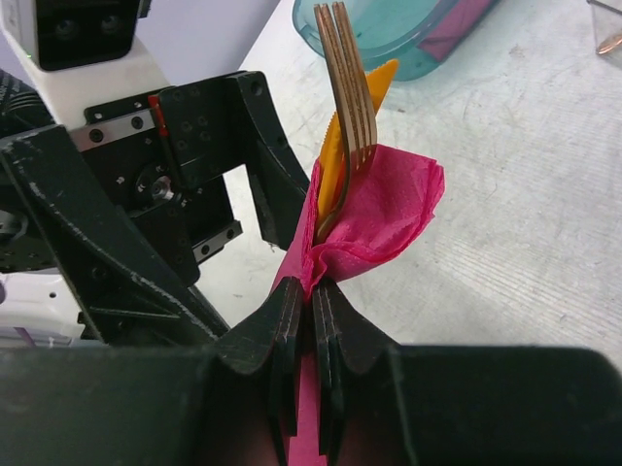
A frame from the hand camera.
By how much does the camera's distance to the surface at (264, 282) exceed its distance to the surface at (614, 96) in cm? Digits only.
16.8
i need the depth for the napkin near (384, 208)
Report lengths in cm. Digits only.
13.6
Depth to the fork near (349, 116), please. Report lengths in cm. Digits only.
12.5
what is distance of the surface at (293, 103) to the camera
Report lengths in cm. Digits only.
58.4
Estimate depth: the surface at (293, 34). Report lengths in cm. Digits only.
64.9
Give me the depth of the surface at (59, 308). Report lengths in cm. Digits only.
40.7
